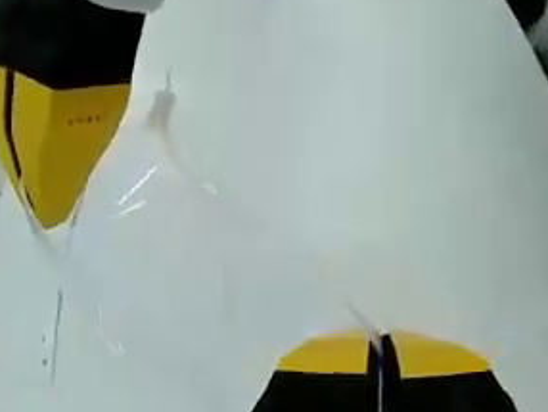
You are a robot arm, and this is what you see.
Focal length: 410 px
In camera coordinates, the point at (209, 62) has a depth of 455 mm.
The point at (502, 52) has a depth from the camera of 239 mm.
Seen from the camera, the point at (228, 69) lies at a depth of 422 mm.
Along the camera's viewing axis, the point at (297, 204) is 288 mm out.
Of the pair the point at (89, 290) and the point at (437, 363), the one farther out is the point at (89, 290).
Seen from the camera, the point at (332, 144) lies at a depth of 293 mm.
